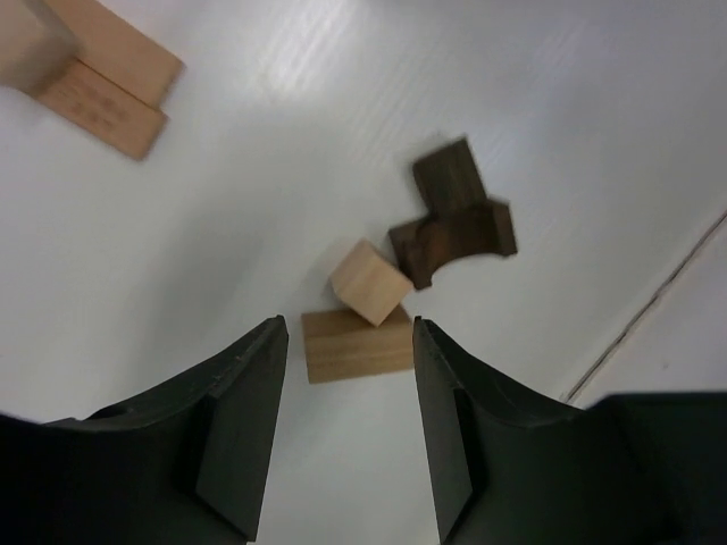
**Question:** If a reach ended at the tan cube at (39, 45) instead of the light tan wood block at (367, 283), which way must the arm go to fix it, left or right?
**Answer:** Right.

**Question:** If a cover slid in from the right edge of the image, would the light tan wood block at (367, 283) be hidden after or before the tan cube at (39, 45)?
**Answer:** Before.

